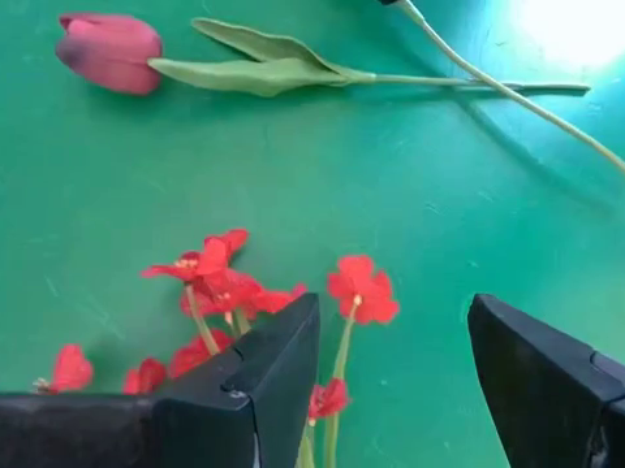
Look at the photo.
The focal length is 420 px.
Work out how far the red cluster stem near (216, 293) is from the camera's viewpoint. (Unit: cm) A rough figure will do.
20 centimeters
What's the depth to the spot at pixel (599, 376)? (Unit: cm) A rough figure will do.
6 centimeters
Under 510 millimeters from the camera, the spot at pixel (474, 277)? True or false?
true
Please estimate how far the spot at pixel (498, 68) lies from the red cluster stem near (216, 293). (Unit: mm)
240 millimeters
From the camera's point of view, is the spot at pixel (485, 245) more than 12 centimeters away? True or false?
true
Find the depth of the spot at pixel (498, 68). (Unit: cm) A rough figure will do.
28 centimeters
